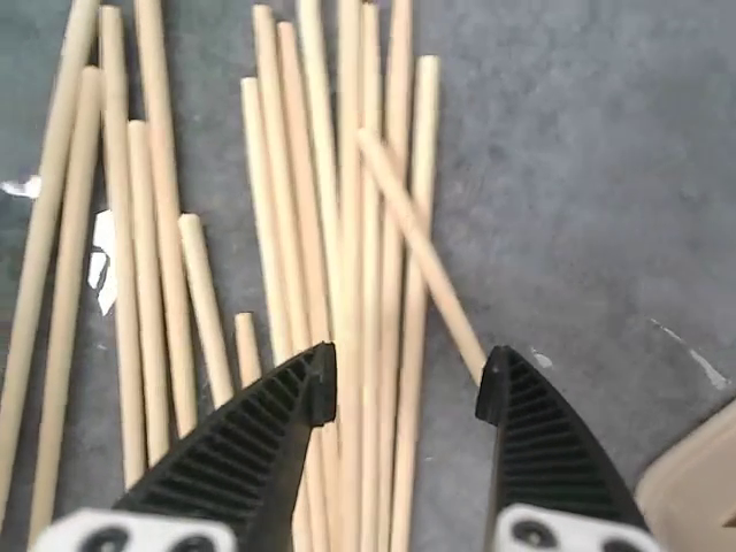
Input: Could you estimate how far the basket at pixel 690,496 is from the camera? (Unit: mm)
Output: The basket at pixel 690,496 sits about 150 mm away.
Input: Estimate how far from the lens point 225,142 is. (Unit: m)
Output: Approximately 0.146 m.
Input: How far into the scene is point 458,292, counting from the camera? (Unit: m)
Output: I'd say 0.154 m.
